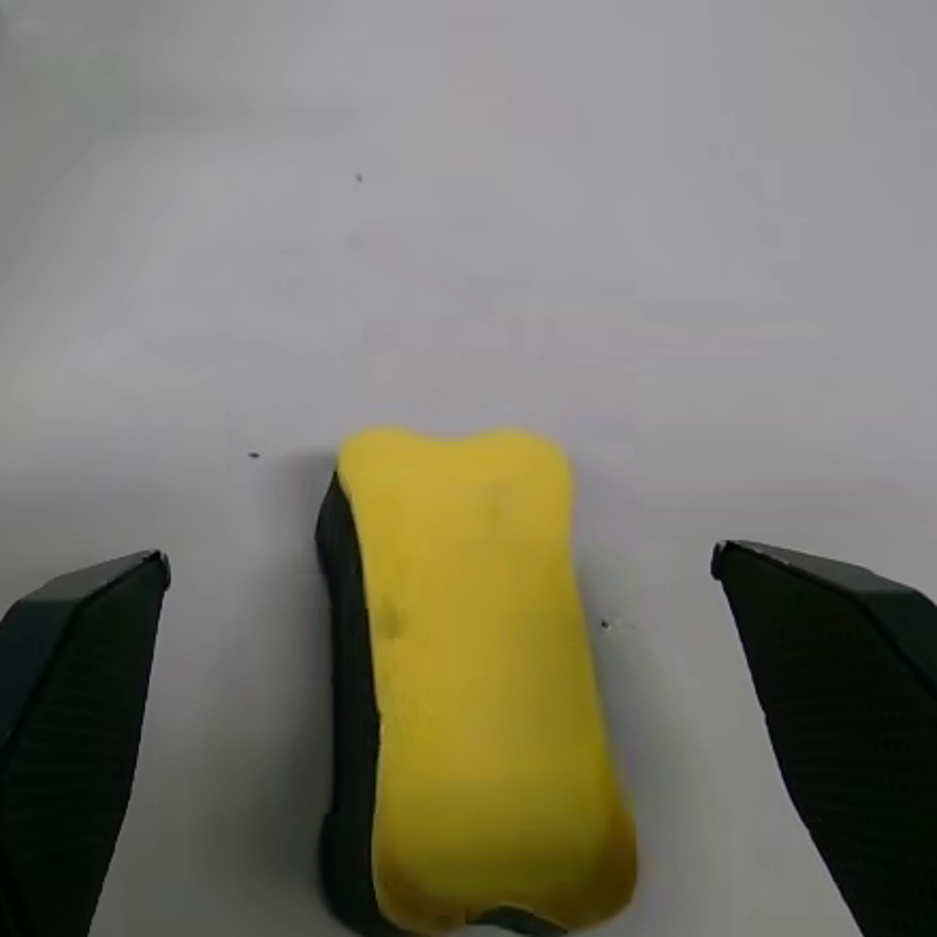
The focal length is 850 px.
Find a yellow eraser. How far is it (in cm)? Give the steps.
Location: (474, 677)
Edge pixels: (472, 437), (479, 923)
Span in the image = √((479 − 472)² + (923 − 437)²) = 486 px
True span ≈ 6.6 cm
Distance = focal length × true span / span in the image = 850 × 6.6 / 486 = 11.5 cm
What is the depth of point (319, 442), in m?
0.147
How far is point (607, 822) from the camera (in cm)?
9.9
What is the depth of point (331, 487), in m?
0.123
